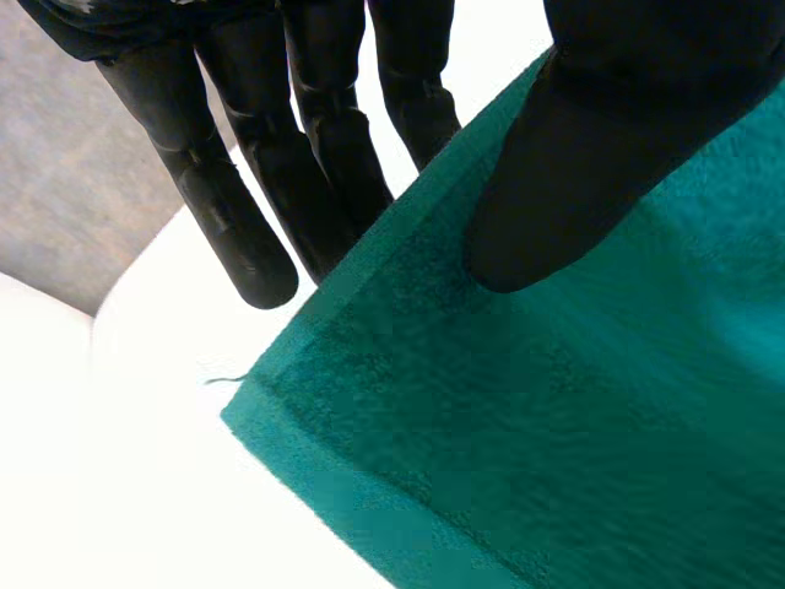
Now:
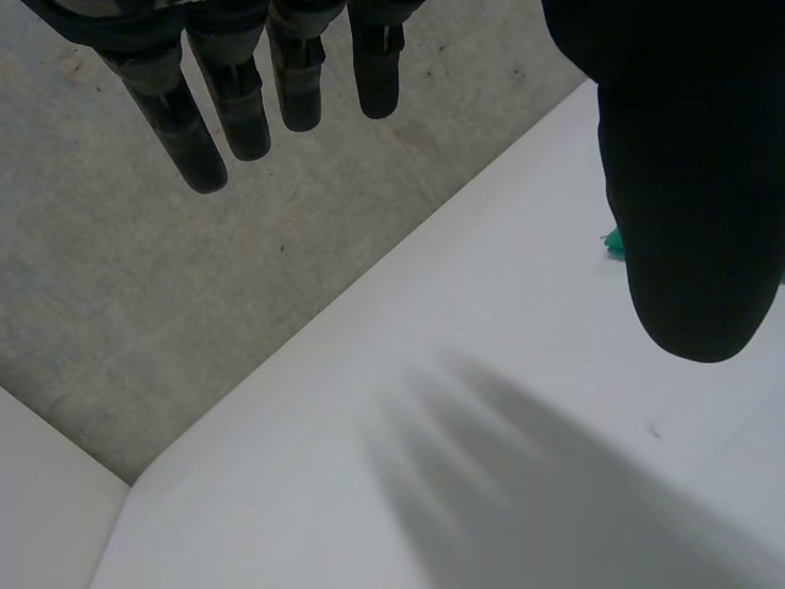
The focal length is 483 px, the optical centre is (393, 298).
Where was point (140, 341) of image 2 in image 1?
[60, 162]
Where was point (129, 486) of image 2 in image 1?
[92, 316]
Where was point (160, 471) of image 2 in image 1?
[123, 298]
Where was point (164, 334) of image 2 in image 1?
[88, 152]
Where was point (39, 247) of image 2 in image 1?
out of view
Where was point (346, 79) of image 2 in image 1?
out of view
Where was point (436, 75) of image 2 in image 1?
out of view
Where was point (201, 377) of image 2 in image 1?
[142, 198]
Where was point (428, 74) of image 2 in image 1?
out of view
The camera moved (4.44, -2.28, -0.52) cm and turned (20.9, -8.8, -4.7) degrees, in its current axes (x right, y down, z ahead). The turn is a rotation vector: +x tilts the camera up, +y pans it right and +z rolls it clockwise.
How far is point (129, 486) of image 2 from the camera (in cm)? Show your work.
In image 1: (92, 316)
Lens distortion: small
With the camera's turn undone = (92, 316) rotated by (-20.9, 8.8, 4.7) degrees = (162, 471)
Shift in x = 162 - 129 = 33 px
Pixels from centre = 162 - 393 = -231 px
Depth = (focal length * move right - pixels from centre * move ahead) / shift = (483 * 4.44 - (-231) * (-0.52)) / 33 = (2144.52 - 120.12) / 33 = 2024.4 / 33 = 61.3 cm
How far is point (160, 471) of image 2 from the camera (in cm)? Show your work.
In image 1: (123, 298)
Lens distortion: small
With the camera's turn undone = (123, 298) rotated by (-20.9, 8.8, 4.7) degrees = (195, 456)
Shift in x = 195 - 160 = 35 px
Pixels from centre = 195 - 393 = -198 px
Depth = (focal length * move right - pixels from centre * move ahead) / shift = (483 * 4.44 - (-198) * (-0.52)) / 35 = (2144.52 - 102.96) / 35 = 2041.56 / 35 = 58.3 cm
